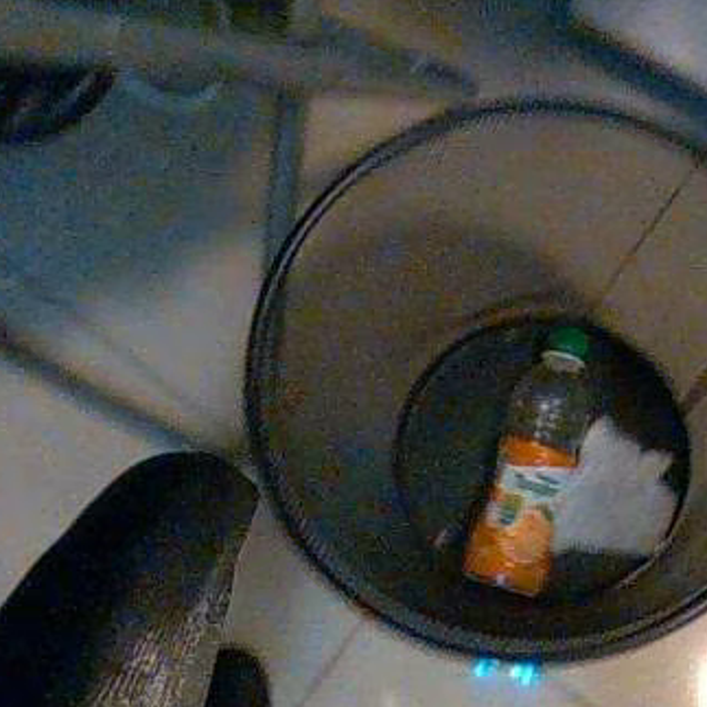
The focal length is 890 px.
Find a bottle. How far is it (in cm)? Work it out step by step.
Position in the image: (552, 399)
Endpoints: (500, 585), (569, 330)
Apparent size = √((569 - 500)² + (585 - 330)²) = 264 px
Real size ≈ 17.4 cm
Depth = focal length × real size / apparent size = 890 × 17.4 / 264 = 58.7 cm
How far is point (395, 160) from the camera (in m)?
0.407
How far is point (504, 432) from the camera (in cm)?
57.7
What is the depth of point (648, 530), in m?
0.565
